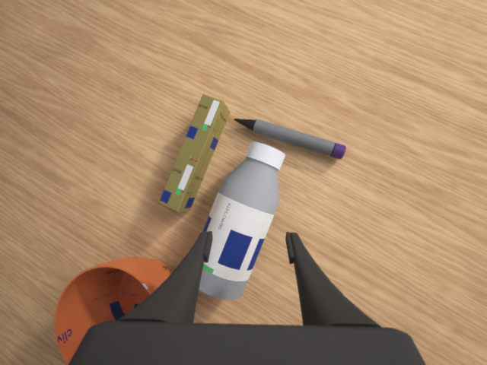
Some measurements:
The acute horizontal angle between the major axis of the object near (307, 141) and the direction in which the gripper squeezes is 19°.
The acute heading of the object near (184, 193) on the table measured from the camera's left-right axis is 67°.
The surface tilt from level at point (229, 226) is 5°.
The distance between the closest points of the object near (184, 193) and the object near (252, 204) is 25 millimetres.
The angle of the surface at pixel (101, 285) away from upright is 13°.
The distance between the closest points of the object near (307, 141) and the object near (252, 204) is 13 millimetres.
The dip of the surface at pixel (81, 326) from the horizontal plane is 86°.
